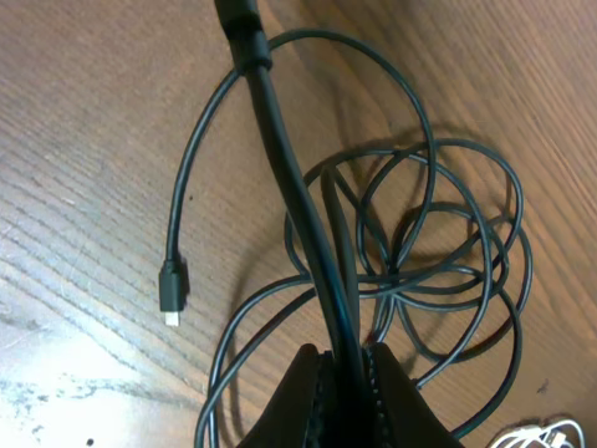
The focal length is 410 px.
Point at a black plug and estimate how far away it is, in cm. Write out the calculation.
Location: (174, 281)
Edge pixels: (174, 259), (174, 325)
Size in the image = 325 − 259 = 66 px
Actual size ≈ 3.5 cm
Depth = focal length × actual size / size in the image = 410 × 3.5 / 66 = 21.7 cm
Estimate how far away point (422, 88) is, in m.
0.25
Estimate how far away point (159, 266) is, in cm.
20.4
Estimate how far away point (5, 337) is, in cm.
18.3
